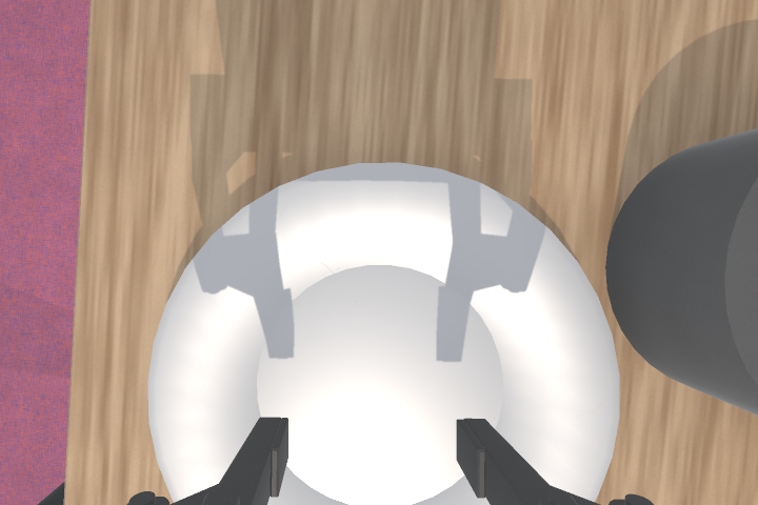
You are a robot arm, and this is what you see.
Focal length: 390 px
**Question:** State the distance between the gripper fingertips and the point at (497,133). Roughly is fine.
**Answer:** 5 inches

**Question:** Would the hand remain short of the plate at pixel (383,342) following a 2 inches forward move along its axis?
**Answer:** no

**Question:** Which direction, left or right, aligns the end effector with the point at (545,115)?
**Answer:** right

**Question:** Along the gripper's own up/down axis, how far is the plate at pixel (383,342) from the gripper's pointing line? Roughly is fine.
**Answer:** 1 inch up

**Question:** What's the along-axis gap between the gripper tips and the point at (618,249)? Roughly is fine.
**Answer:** 1 inch

